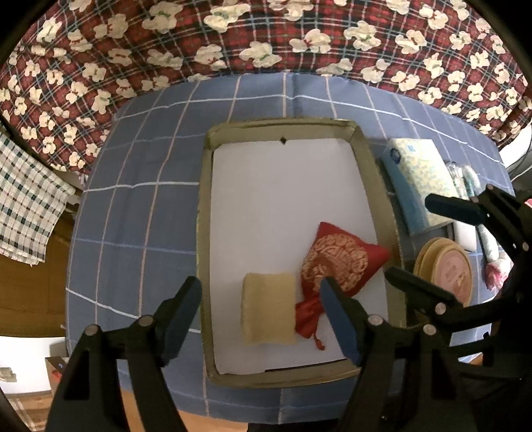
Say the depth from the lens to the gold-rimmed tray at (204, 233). It's 20.8 cm away.
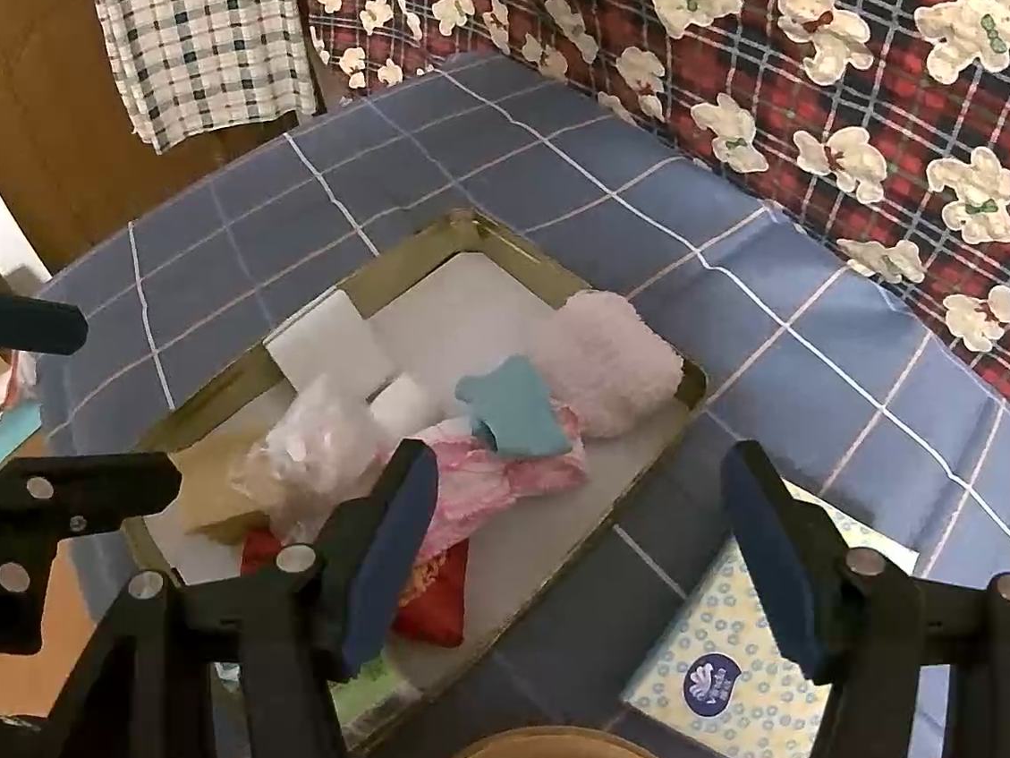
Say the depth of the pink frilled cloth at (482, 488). It's 22.1 cm away.
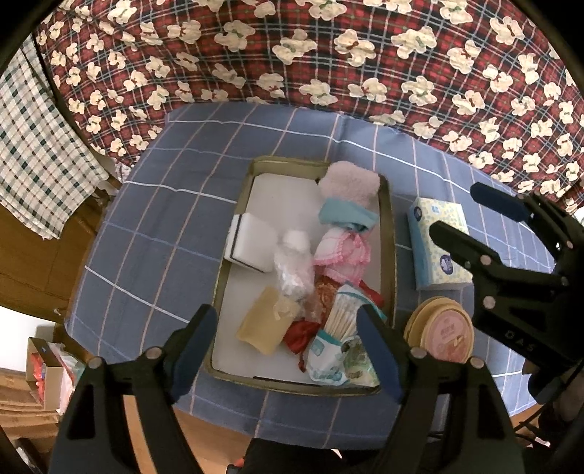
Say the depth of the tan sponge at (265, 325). It's 20.3 cm away.
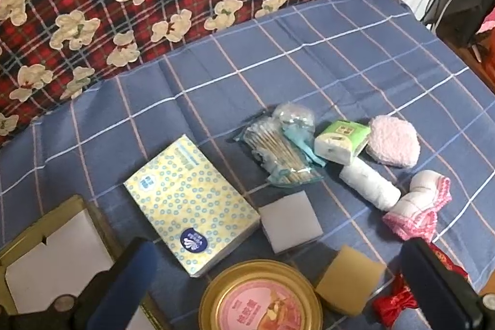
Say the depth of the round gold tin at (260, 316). It's 24.5 cm away.
